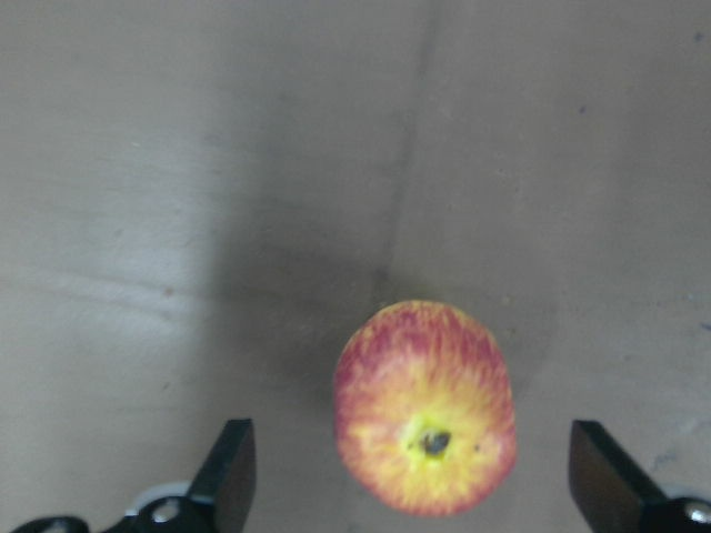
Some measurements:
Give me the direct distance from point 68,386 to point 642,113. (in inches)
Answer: 10.6
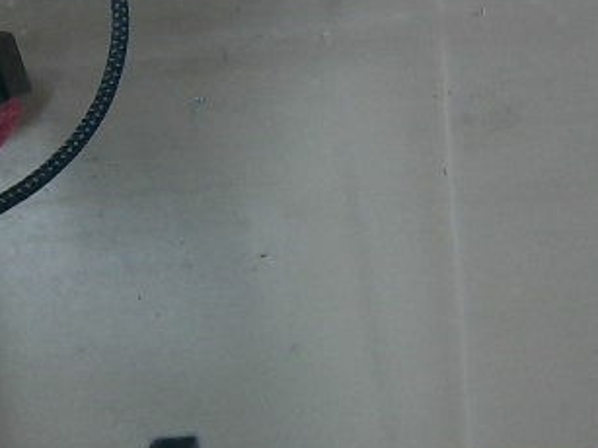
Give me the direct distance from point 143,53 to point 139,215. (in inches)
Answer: 3.2
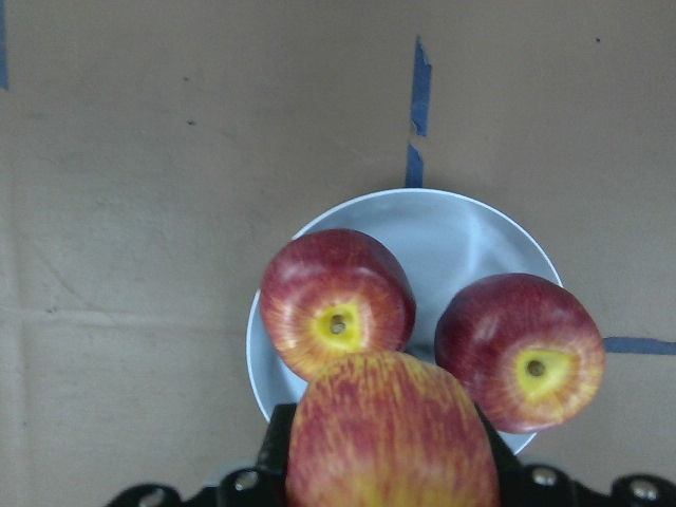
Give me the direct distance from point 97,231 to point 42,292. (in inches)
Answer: 2.0
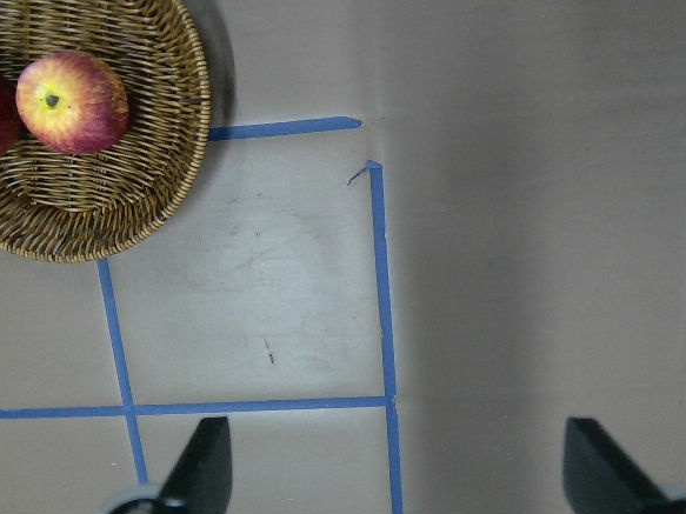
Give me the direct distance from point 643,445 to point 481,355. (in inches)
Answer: 6.3
